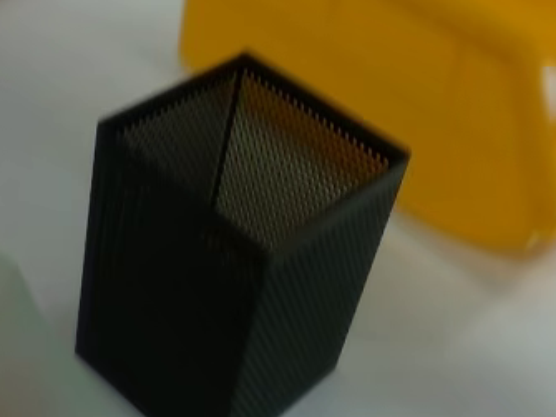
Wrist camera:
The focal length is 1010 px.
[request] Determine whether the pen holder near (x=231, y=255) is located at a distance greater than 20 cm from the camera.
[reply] yes
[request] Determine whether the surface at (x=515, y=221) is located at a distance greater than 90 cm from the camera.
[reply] no
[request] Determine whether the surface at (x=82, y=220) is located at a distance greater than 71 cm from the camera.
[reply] no
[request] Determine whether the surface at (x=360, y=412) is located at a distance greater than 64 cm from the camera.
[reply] no
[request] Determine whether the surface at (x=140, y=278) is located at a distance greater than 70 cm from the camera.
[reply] no
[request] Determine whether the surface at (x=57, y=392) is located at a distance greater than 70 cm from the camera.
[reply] no
